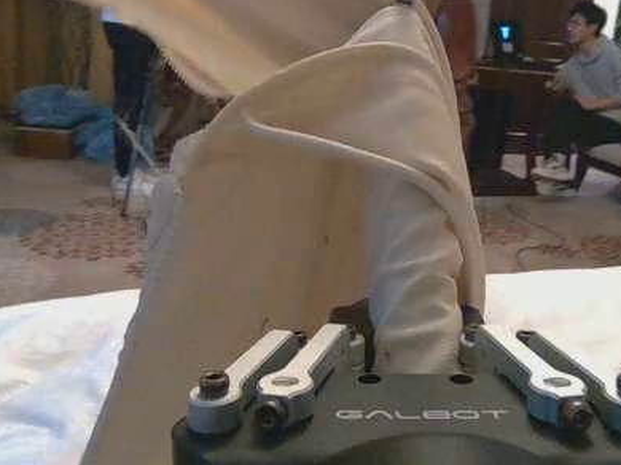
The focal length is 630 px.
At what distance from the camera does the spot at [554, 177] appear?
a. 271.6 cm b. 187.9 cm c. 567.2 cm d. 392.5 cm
d
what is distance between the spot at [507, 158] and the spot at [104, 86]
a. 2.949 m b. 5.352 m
a
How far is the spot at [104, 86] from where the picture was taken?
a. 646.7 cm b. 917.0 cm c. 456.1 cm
c
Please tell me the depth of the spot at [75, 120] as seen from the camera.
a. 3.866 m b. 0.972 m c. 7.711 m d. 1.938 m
a
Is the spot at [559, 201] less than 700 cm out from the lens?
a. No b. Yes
b
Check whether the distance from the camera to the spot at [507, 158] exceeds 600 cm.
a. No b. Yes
a
